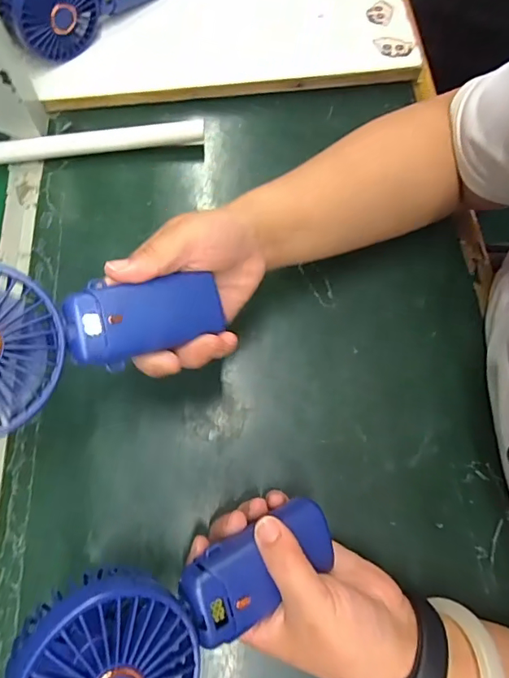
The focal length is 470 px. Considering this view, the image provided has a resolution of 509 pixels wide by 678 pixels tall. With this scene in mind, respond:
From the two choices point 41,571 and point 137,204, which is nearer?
point 41,571

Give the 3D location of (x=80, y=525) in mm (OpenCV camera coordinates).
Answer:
(-130, 131, 346)

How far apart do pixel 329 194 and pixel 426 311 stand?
0.144 m

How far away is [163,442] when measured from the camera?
36.5 centimetres

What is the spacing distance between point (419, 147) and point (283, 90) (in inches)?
7.16

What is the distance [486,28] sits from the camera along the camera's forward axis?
732mm

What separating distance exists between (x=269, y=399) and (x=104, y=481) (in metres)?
0.139

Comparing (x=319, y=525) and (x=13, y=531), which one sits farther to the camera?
(x=13, y=531)

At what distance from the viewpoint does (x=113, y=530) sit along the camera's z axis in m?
0.348

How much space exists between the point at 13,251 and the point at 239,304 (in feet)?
0.765

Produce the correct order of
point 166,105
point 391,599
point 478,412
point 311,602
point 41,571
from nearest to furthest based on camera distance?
1. point 311,602
2. point 391,599
3. point 41,571
4. point 478,412
5. point 166,105

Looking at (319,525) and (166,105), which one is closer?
(319,525)

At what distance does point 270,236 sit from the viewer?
1.051 ft

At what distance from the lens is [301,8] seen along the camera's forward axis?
48.2 centimetres

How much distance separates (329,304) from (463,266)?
12.5 cm

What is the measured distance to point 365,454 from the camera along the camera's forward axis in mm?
376

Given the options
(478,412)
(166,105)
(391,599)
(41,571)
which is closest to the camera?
(391,599)

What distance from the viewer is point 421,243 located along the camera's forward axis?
0.434 m

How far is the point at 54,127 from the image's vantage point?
1.450ft

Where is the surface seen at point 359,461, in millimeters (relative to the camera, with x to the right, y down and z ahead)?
(73, 85, 374)

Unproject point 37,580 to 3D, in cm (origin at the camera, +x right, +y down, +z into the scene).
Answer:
(-15.3, 16.2, 32.9)

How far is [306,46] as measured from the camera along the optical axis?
477 millimetres

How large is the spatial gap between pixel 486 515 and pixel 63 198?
1.419ft
